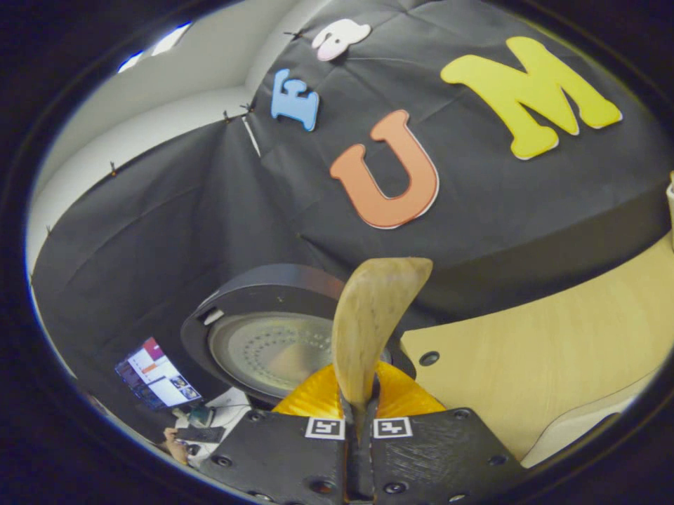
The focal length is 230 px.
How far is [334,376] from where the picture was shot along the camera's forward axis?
4.14 inches

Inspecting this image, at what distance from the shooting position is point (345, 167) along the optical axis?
0.680 meters

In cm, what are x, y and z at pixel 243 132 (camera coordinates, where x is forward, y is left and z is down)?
(88.7, 44.7, -65.0)

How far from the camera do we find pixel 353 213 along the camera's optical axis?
733mm

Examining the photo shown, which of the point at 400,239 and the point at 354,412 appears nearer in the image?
the point at 354,412

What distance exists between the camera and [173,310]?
91.2cm

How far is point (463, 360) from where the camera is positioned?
15.71 inches

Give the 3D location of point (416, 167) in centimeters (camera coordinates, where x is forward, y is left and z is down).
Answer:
(53.1, -19.7, -25.0)

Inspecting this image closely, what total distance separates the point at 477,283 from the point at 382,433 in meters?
0.624

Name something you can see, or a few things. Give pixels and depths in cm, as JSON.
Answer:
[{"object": "wooden spoon", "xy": [368, 322], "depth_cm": 8.4}]

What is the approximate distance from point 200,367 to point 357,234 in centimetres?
102.2

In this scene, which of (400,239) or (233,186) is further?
(233,186)

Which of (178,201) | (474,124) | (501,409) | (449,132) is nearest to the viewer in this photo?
(501,409)

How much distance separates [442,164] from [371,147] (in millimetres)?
216

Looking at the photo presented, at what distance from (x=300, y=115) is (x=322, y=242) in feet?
1.828

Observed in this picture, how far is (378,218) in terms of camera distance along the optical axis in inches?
26.62

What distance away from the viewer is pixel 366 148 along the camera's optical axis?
1.985 feet

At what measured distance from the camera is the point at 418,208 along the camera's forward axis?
0.578m
